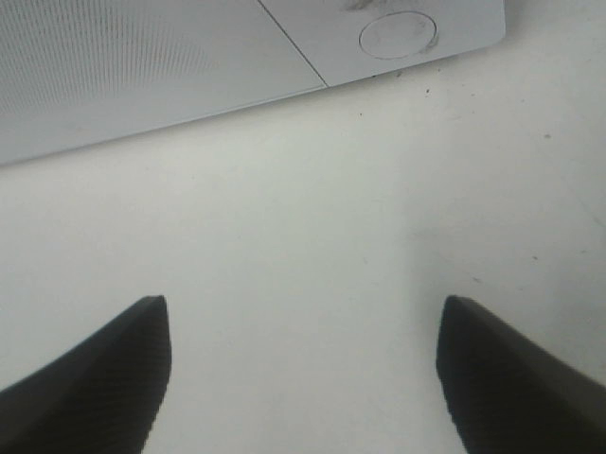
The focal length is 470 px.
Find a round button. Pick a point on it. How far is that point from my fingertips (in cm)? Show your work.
Where the fingertips would meet: pixel (303, 331), depth ≈ 12.0 cm
Round button: pixel (398, 35), depth ≈ 22.9 cm
Ahead = object depth − fingertip depth = 22.9 − 12.0 = 10.9 cm
Right of the fingertips ≈ 4.6 cm
Down from the fingertips ≈ -11.5 cm
Total distance = √(ahead² + right² + down²) = √(10.9² + 4.6² + (-11.5)²) = 16.5 cm
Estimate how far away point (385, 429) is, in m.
0.235
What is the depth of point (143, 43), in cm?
23.6
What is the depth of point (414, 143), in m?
0.265
